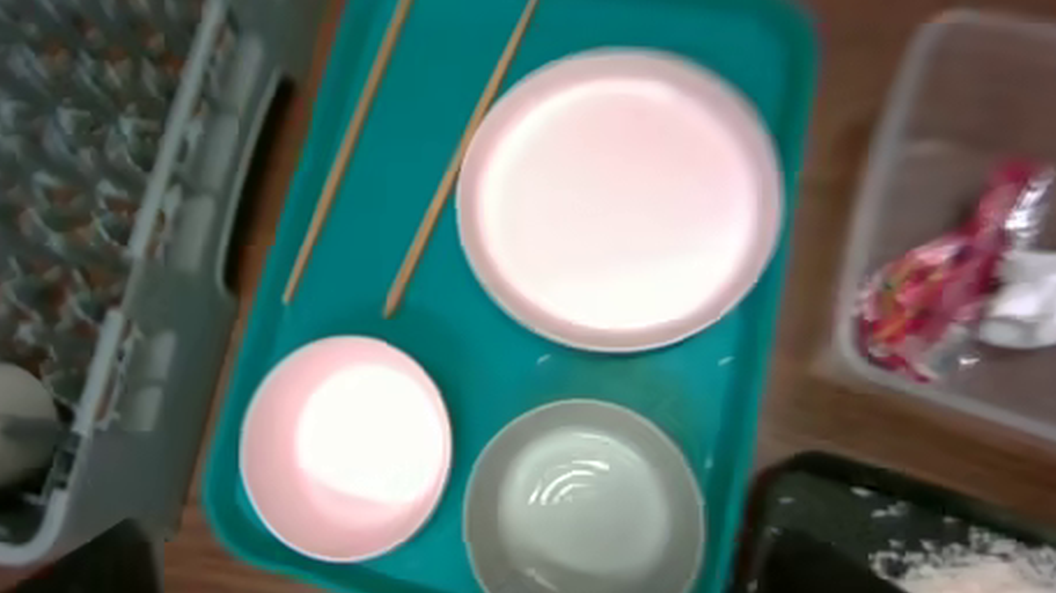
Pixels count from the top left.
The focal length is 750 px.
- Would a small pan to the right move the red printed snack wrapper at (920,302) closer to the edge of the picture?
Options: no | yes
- no
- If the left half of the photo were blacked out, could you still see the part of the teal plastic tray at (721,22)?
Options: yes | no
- yes
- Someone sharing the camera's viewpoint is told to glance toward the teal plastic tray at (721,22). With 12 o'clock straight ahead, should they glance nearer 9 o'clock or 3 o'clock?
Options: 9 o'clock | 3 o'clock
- 3 o'clock
